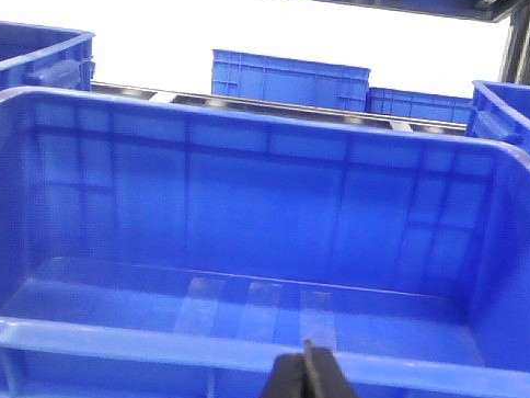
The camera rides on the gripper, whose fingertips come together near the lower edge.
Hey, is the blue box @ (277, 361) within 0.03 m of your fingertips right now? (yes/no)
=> Yes
